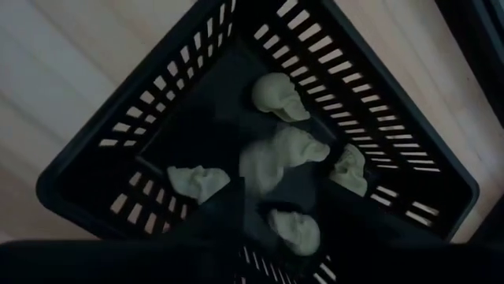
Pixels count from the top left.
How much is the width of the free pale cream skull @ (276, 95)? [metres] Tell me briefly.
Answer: Close to 0.021m.
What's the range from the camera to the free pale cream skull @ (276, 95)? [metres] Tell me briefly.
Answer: It's 0.130m away.
